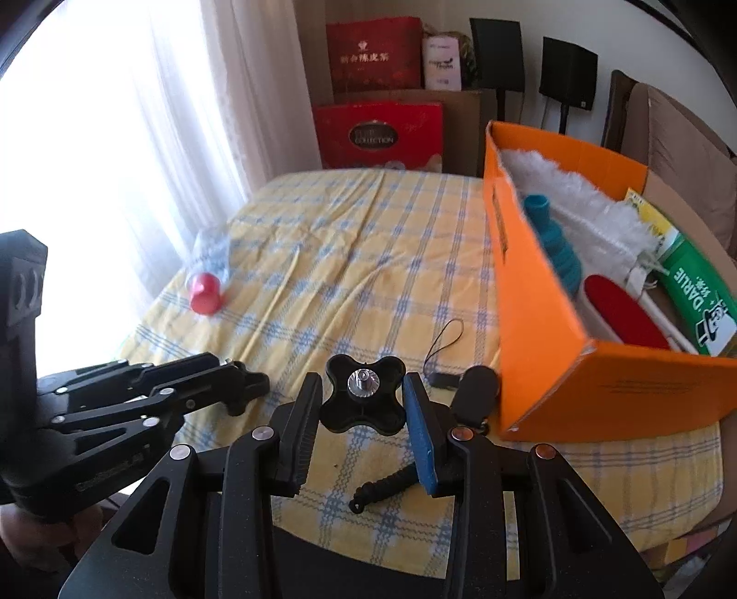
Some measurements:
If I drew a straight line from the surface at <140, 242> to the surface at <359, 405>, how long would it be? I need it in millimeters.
roughly 527 millimeters

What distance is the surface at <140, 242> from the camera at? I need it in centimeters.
roughly 40 centimeters

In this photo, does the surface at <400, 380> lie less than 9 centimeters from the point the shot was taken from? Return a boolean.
false

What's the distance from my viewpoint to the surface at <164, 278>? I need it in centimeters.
roughly 47 centimeters

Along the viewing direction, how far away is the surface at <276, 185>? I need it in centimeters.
roughly 31 centimeters

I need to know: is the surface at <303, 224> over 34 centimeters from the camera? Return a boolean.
false

